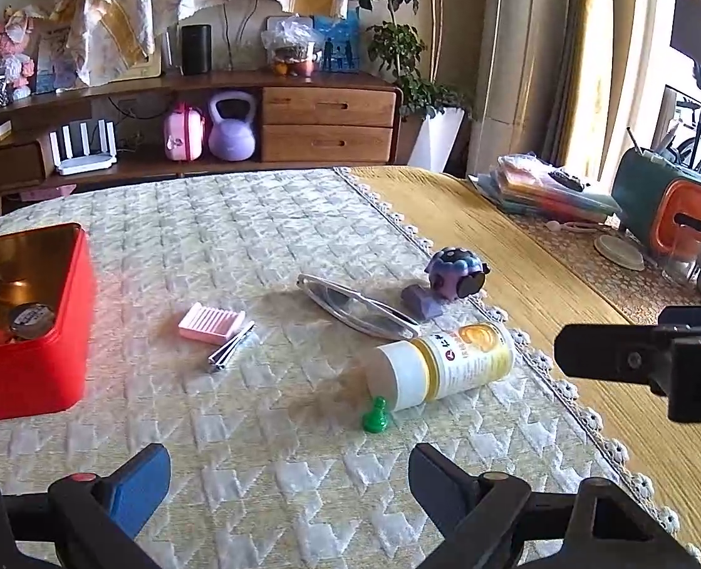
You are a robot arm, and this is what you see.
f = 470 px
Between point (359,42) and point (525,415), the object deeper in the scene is point (359,42).
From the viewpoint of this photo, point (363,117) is 168cm away.
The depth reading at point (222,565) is 20cm.
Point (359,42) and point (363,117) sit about 42cm from each other.
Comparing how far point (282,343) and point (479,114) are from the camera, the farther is point (479,114).
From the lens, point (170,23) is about 146cm away.
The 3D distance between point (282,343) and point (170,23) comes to 163cm.
